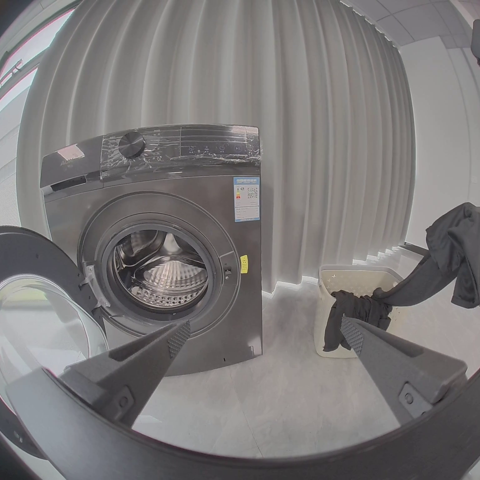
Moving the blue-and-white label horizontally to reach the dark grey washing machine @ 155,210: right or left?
Left

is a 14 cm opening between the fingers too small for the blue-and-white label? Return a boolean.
False

